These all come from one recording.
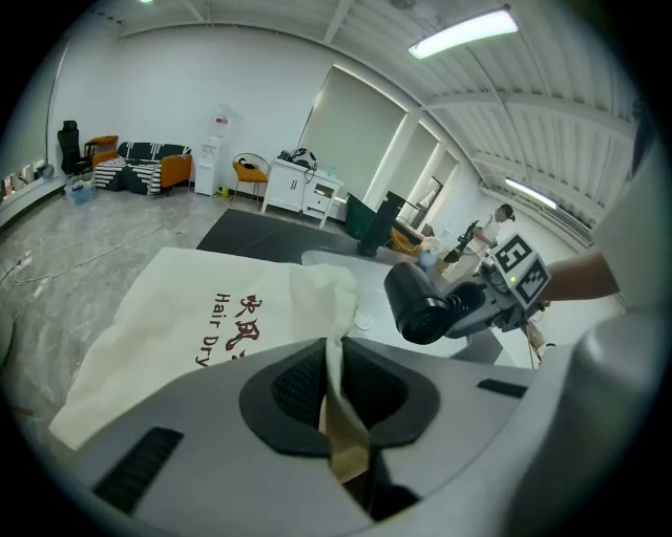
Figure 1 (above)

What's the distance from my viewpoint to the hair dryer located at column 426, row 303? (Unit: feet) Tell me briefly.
Depth: 0.5 ft.

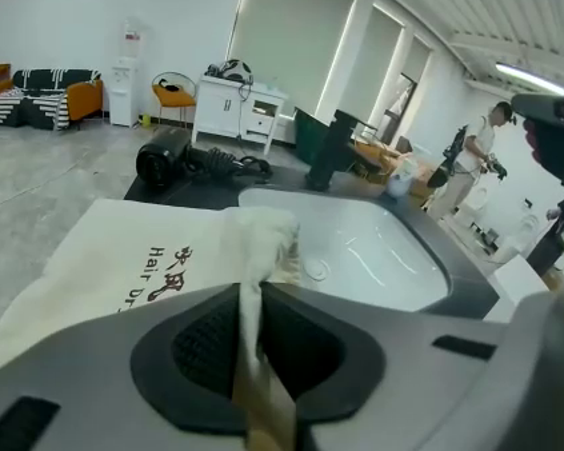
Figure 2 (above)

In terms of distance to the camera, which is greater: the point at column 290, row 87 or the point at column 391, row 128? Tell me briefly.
The point at column 391, row 128.

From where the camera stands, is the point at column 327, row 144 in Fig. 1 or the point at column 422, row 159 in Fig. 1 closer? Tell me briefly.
It looks like the point at column 327, row 144 in Fig. 1 is nearer.

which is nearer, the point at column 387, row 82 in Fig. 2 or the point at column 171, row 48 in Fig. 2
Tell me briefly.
The point at column 171, row 48 in Fig. 2 is the nearer one.

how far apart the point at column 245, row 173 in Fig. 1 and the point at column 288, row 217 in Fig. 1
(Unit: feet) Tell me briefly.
2.8 ft

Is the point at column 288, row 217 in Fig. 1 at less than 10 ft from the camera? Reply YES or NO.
YES

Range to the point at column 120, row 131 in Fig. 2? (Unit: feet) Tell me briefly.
I'd estimate 5.5 ft.

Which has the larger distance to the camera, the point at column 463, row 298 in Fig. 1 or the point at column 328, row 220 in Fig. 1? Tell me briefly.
The more distant is the point at column 328, row 220 in Fig. 1.

